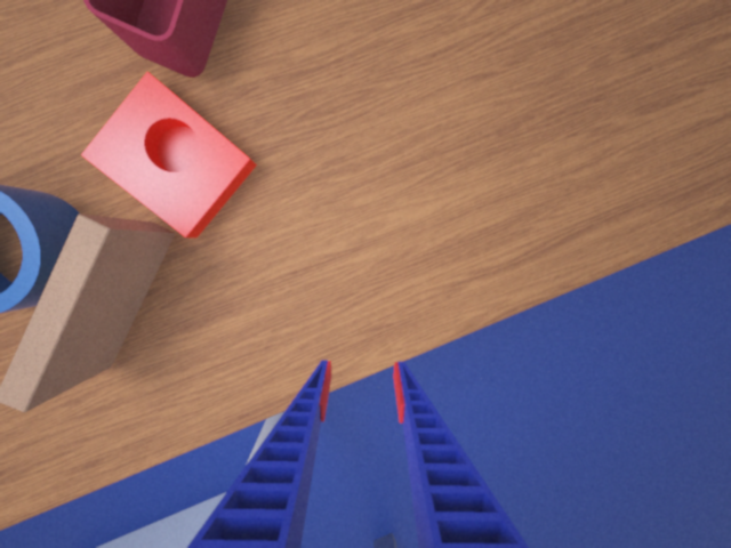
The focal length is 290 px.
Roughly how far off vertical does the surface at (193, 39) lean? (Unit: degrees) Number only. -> 0
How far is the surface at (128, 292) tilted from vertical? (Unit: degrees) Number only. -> 0
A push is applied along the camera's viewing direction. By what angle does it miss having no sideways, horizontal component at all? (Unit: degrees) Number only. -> 7
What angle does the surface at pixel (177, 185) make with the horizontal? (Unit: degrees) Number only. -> 0
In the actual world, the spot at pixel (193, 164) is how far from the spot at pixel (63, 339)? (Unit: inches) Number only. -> 6
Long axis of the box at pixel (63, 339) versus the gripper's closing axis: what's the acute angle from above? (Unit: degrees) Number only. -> 63
